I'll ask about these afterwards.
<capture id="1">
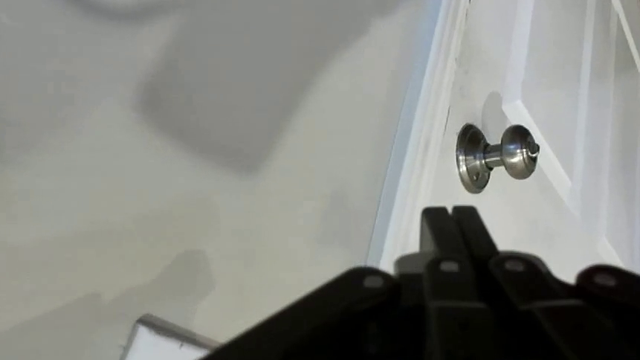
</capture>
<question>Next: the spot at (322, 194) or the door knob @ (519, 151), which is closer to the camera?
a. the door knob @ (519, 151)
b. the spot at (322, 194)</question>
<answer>b</answer>
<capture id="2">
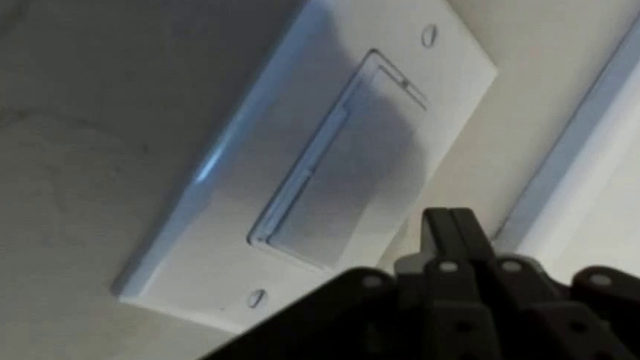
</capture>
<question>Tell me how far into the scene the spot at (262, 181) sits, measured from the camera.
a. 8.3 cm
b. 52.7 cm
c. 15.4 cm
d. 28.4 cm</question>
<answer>c</answer>
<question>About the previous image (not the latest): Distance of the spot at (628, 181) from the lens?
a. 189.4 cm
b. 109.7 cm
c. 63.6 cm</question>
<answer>b</answer>
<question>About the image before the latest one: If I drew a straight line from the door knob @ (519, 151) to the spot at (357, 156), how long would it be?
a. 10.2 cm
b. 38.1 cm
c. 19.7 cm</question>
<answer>c</answer>
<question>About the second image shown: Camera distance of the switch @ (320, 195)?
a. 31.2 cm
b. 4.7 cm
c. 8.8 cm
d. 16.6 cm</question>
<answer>d</answer>
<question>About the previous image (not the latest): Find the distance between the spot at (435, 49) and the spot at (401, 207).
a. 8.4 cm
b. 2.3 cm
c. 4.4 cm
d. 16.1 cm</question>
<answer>d</answer>
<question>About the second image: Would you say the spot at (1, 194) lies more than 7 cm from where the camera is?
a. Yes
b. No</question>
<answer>a</answer>
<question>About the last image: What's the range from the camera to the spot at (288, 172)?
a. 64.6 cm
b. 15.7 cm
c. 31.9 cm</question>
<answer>b</answer>
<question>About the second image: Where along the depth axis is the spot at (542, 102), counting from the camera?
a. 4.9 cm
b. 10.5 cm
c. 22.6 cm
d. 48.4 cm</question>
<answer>c</answer>
